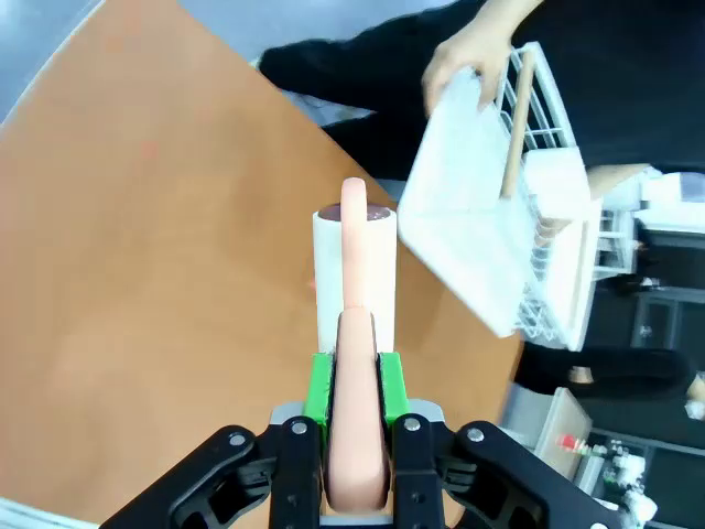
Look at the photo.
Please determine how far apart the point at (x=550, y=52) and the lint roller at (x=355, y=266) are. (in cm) 52.4 centimetres
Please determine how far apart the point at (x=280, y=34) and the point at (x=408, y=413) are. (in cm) 164.2 centimetres
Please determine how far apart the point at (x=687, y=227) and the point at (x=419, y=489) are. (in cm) 547.1 centimetres
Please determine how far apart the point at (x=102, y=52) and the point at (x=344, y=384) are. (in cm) 41.9 centimetres
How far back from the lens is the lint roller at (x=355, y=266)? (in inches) 6.3 inches
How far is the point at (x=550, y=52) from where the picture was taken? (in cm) 46.8 centimetres
